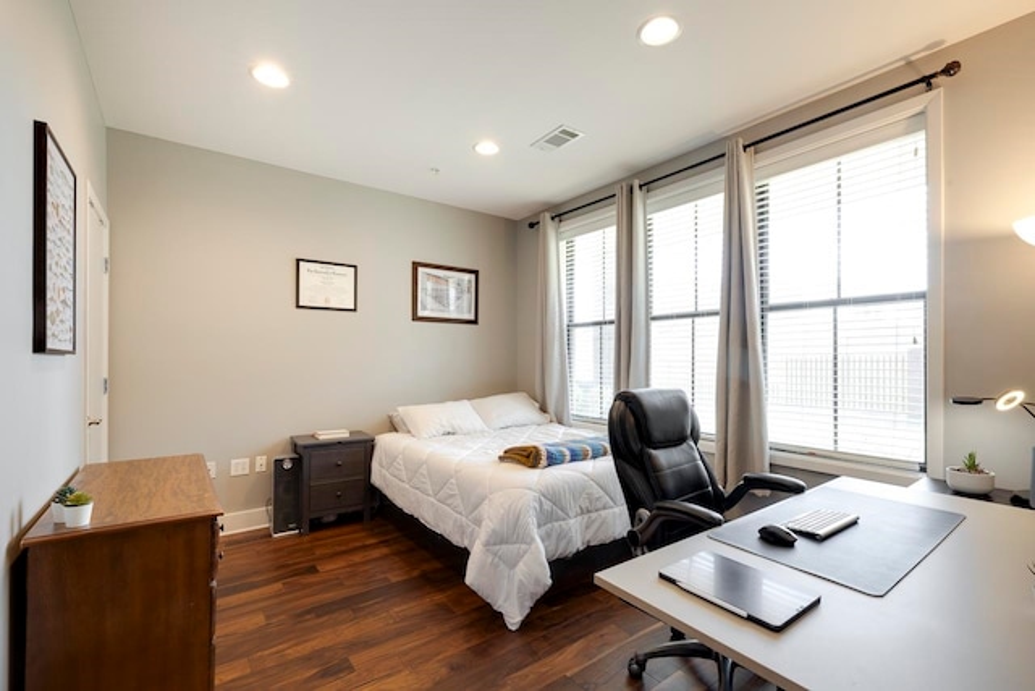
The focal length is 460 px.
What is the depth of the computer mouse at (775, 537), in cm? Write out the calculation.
Opposite edges: (757, 530), (797, 540)
True size ≈ 11.5 cm
Size in pixels = √((797 − 757)² + (540 − 530)²) = 41 px
Depth = focal length × true size ÷ size in pixels = 460 × 11.5 ÷ 41 = 129.0 cm
